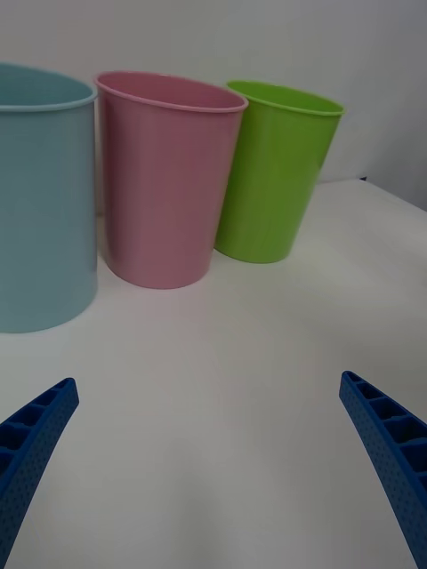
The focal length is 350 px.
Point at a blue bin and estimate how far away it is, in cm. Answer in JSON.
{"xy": [48, 236], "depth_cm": 30.8}
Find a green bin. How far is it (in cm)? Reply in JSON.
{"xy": [280, 148], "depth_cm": 42.5}
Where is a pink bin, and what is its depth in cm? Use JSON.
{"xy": [166, 161], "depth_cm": 34.4}
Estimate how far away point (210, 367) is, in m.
0.363
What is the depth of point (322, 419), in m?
0.332
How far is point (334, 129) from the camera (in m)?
0.436
